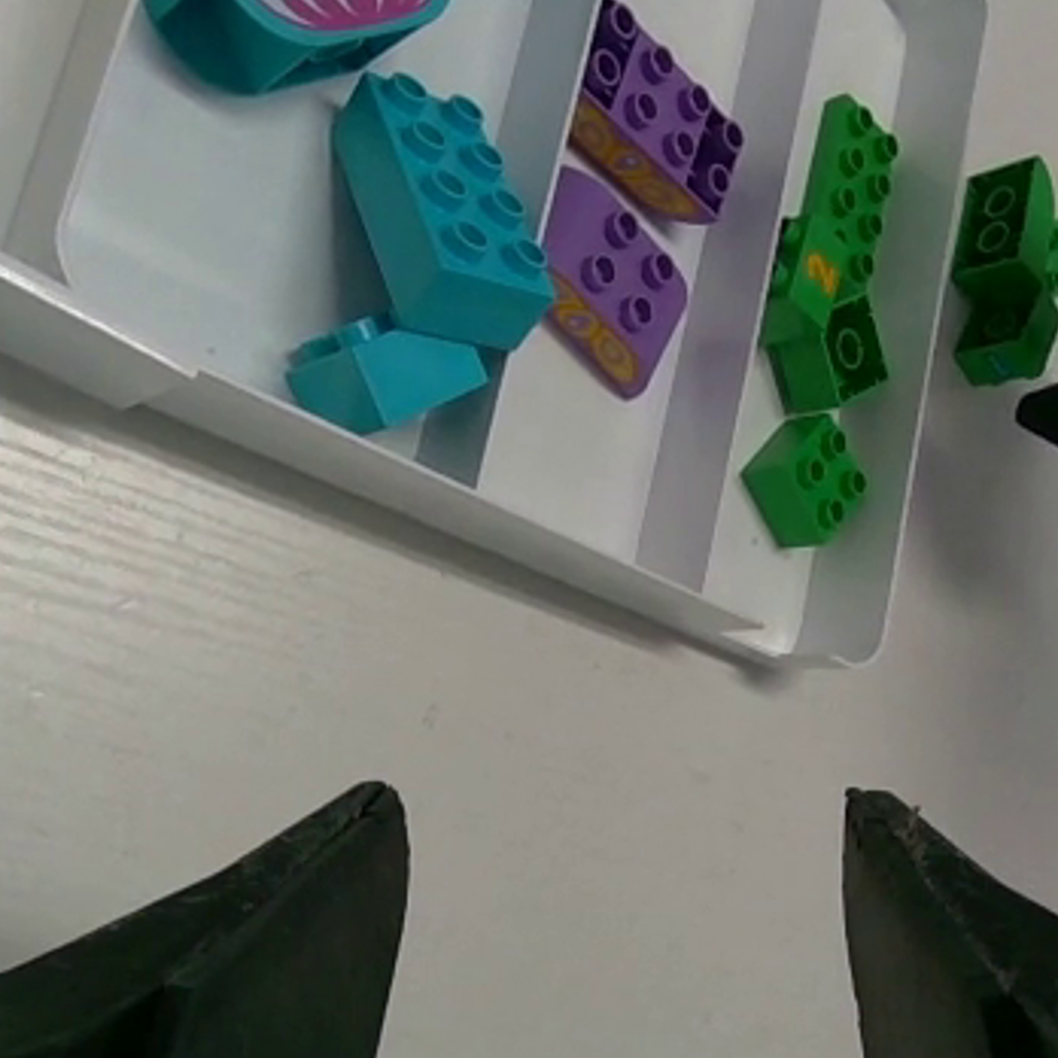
Which way, right or left in the camera view, would the green lego at [804, 478] need to slide to close the horizontal gap with the teal-blue lego at [448, 226]?
(1) left
(2) right
Answer:
(1) left
In image coordinates where y increases downward, which object has the smaller y value: the green lego at [804, 478] or the teal-blue lego at [448, 226]?
(1) the teal-blue lego
(2) the green lego
Answer:
(1) the teal-blue lego
Which side should I shove the green lego at [804, 478] from, right or left, so it slides out of the frame across the closer side edge?
(1) left
(2) right
Answer:
(1) left
Reading the picture upward from its lower edge, which comes last, the green lego at [804, 478] or the teal-blue lego at [448, 226]?
(1) the teal-blue lego
(2) the green lego
Answer:
(1) the teal-blue lego
